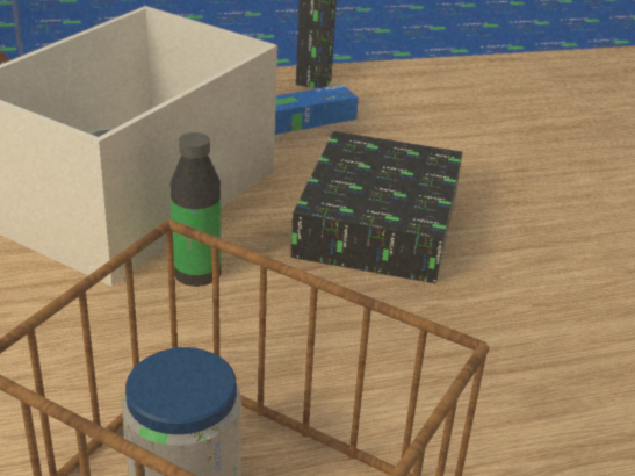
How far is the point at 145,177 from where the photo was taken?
0.942m

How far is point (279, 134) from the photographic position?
4.120 ft

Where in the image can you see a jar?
(183, 424)

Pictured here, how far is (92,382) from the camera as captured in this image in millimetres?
732

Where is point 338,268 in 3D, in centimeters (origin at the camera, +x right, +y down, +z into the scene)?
(2.3, 3.4, 100.2)

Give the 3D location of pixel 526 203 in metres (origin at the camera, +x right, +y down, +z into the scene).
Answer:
(0.261, -0.043, 1.137)

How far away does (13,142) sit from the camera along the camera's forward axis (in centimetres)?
93.2

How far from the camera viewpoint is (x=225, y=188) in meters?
1.086

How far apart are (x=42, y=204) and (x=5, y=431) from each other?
0.862 ft

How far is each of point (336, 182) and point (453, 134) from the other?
1.025 feet

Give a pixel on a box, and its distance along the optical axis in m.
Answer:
(316, 20), 1.324 m

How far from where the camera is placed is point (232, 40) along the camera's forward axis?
1101 mm

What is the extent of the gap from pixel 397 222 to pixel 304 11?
0.478m

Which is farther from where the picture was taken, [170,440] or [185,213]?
[185,213]

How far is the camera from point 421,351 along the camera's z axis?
677mm

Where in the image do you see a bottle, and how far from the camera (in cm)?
(195, 209), 91.0 cm

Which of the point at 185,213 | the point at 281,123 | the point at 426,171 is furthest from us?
the point at 281,123

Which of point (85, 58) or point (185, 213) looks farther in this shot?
point (85, 58)

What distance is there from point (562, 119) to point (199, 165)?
2.175ft

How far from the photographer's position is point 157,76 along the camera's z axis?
119.6 cm
